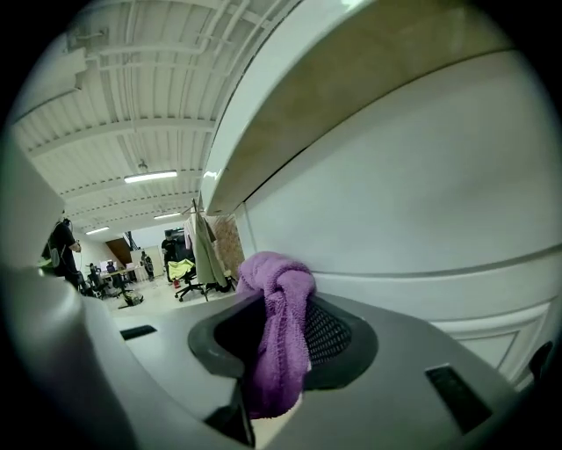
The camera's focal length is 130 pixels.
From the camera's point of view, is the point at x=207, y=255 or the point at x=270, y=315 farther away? The point at x=207, y=255
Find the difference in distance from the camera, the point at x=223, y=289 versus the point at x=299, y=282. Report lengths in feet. 5.8 ft
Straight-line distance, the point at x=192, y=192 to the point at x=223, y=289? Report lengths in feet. 12.1 ft
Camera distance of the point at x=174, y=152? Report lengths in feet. 6.9 ft
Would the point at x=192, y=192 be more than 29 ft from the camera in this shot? Nope
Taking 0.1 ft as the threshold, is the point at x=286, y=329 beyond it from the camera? Yep
